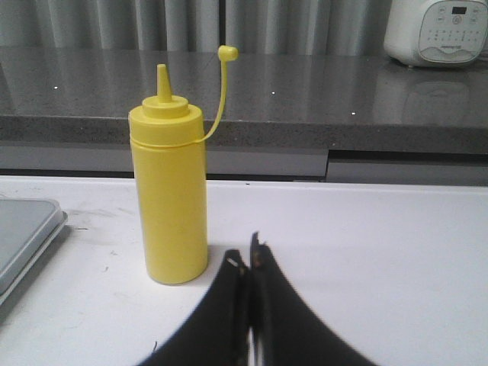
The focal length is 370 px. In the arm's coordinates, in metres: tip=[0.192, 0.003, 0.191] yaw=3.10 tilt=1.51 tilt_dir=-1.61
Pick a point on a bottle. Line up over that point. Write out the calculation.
Bottle: at (168, 201)
Spot straight below the gripper: below the picture
Gap right in the picture ≈ -0.068 m
Gap up in the picture ≈ 0.189 m
Picture right, in the arm's axes = (cos(yaw), sin(yaw)) = (cos(3.10), sin(3.10)) = (-0.999, 0.042)
Picture up, in the arm's axes = (-sin(yaw), cos(yaw)) = (-0.042, -0.999)
Move = gap right * picture right + gap up * picture up = -0.068 * (-0.999, 0.042) + 0.189 * (-0.042, -0.999) = (0.060, -0.192) m
New position = tip + move = (0.192, 0.003) + (0.060, -0.192) = (0.252, -0.189) m
Distance to move = sqrt(0.060^2 + (-0.192)^2) = 0.201 m
Lined up before the move (within 0.02 m)? 0.201 >= 0.02, so no
